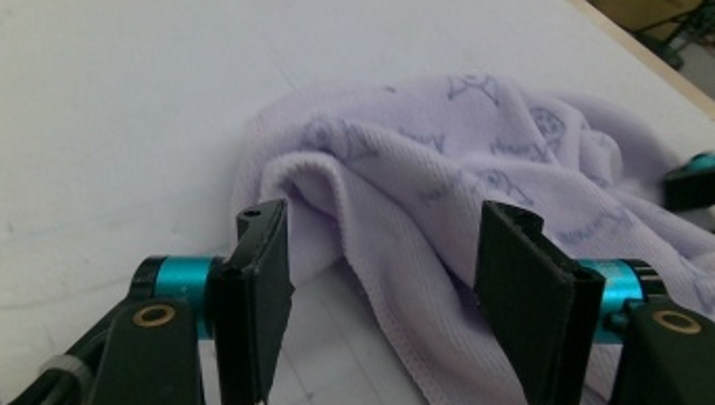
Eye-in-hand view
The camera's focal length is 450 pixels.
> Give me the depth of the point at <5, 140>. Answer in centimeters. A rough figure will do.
15
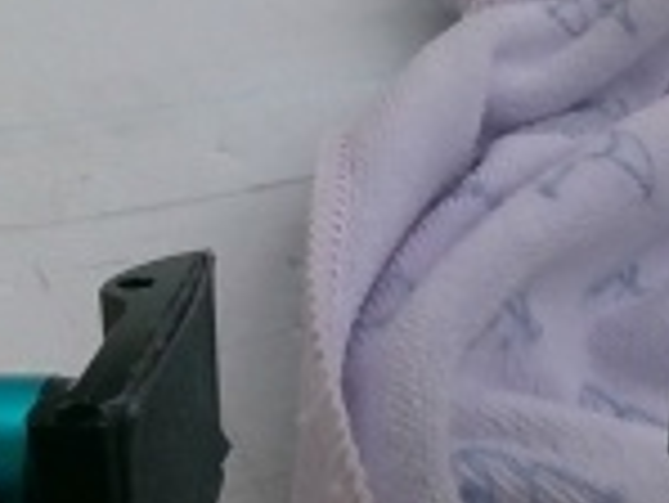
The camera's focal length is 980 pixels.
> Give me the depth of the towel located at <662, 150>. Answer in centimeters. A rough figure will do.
18
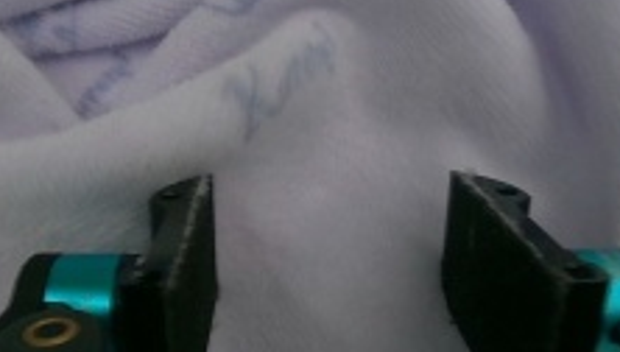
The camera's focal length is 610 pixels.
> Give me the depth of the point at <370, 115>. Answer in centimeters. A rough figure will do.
12
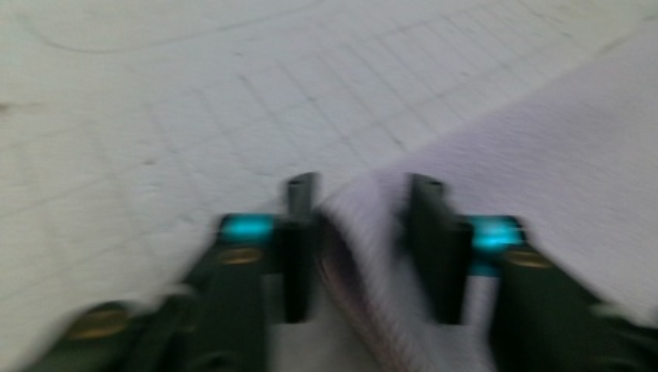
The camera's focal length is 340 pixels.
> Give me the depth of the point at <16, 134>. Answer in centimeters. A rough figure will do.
11
